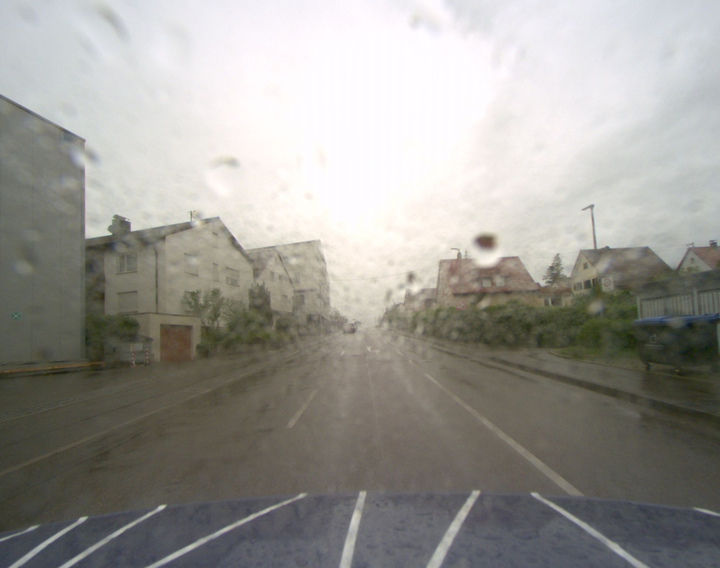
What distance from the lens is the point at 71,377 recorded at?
41.3ft

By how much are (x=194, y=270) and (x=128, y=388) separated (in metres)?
16.9

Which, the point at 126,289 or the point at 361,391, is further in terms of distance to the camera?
the point at 126,289

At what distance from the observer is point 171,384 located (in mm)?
10072

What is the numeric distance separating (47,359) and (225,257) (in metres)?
16.0

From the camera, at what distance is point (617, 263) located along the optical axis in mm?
43141

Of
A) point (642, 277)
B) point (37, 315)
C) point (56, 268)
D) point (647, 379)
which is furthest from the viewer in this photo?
point (642, 277)

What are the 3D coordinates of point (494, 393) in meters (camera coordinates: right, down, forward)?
(3.00, 2.44, 7.19)

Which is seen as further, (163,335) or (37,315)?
(163,335)

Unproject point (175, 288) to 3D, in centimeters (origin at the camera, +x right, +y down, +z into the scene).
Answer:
(-1249, 43, 2294)

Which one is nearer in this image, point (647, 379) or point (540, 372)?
point (647, 379)

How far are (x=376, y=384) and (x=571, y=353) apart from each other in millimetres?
8429

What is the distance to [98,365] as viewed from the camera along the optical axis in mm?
14596

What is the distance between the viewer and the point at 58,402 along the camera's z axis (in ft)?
25.7

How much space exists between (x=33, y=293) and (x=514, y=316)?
22693mm

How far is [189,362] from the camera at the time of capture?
16830 millimetres

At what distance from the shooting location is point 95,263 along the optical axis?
25846 millimetres

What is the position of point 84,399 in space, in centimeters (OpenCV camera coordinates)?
(-683, 286, 807)

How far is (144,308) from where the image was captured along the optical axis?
22.6 meters

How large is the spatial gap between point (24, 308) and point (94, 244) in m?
13.4

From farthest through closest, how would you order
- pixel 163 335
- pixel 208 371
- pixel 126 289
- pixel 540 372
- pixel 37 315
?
pixel 126 289 > pixel 163 335 > pixel 37 315 > pixel 208 371 > pixel 540 372

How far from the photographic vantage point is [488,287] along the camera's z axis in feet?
133

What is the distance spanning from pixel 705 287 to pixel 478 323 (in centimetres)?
1182
